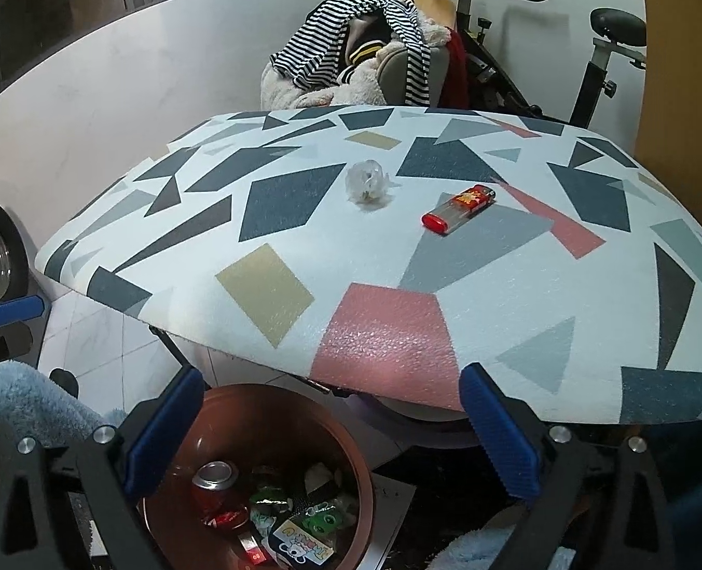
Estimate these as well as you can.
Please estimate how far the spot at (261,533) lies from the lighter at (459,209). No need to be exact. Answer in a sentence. Measured in 3D, the distance from the spot at (261,533) to the lighter at (459,209) is 46 cm.
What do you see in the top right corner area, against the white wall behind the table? An exercise bike
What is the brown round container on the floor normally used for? Holding trash
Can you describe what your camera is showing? A table with a geometric pattern holds a red lighter and a crumpled clear piece of plastic, with a brown bin of trash below it and a chair piled with clothes behind it.
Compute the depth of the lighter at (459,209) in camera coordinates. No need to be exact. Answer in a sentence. Seen from the camera, the lighter at (459,209) lies at a depth of 25 cm.
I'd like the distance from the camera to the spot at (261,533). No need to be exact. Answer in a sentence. The distance between the camera and the spot at (261,533) comes out to 33 cm.
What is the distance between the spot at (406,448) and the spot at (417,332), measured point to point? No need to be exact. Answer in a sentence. Going straight from the spot at (406,448) to the spot at (417,332) covers 47 cm.
